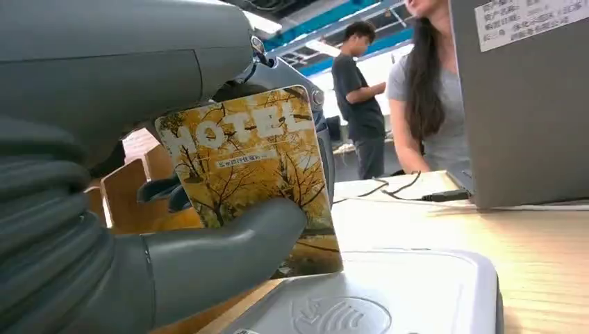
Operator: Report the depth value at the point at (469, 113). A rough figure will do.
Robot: It's 22 centimetres away.
